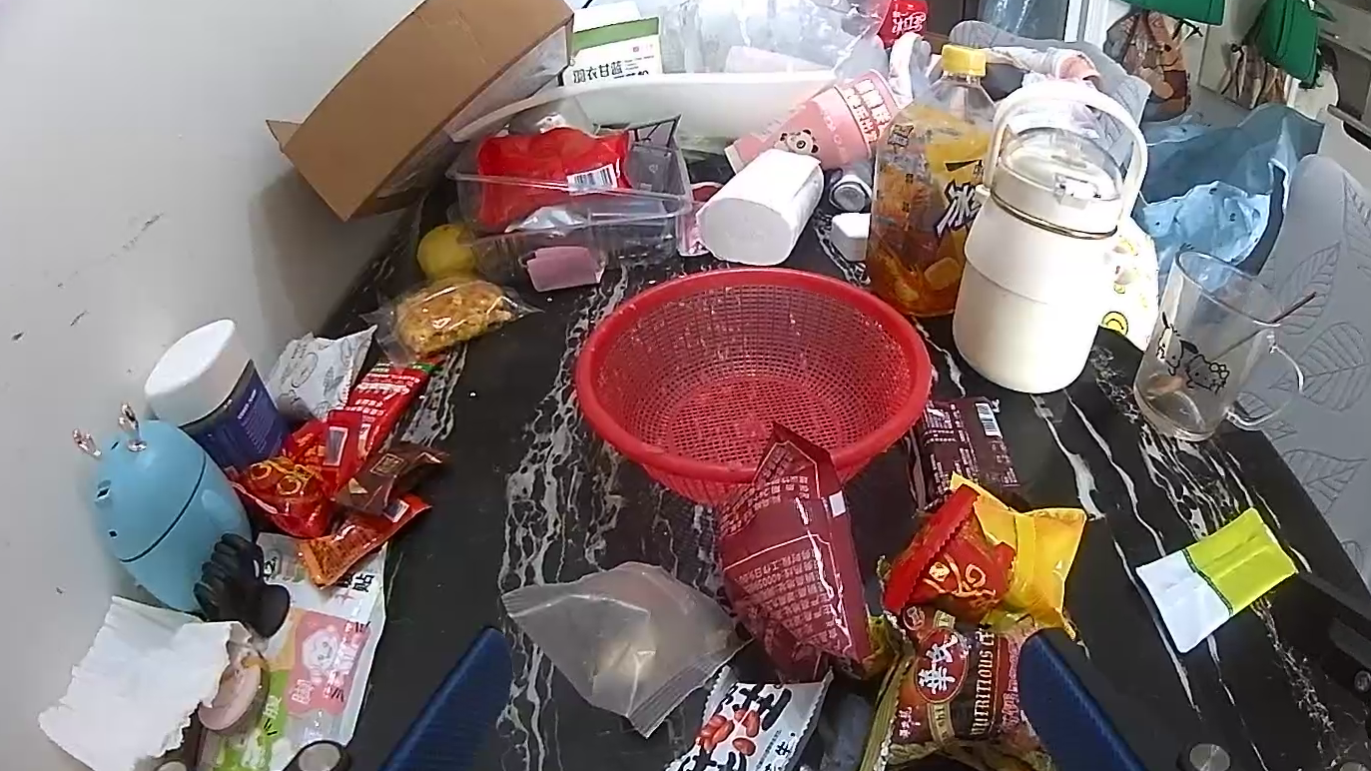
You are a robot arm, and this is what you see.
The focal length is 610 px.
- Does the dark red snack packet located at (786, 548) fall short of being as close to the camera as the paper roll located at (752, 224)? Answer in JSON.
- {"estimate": "no"}
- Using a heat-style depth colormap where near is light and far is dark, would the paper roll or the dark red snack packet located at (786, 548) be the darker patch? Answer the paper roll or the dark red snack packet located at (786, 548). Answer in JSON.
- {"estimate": "the paper roll"}
